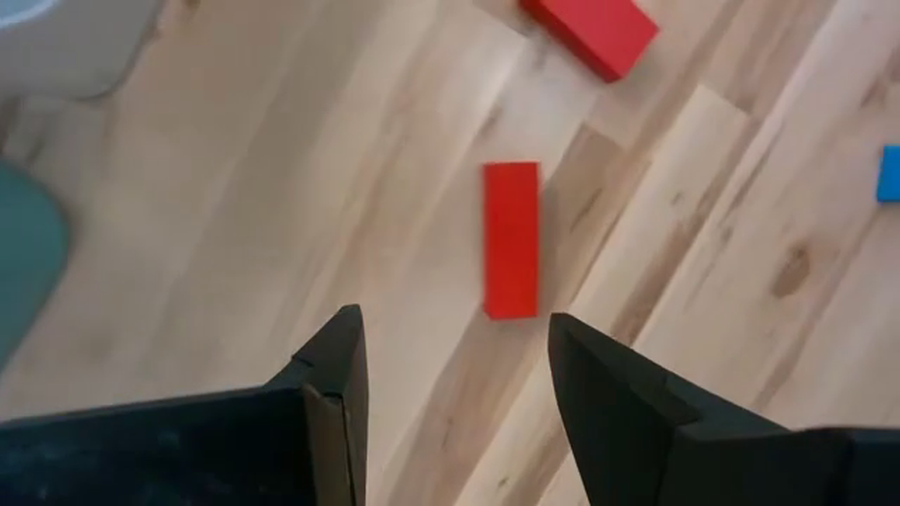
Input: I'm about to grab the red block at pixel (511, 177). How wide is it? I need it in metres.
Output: 0.026m
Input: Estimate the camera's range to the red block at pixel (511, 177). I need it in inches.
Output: 8.6in
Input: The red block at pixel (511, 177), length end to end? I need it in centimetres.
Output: 7.6cm
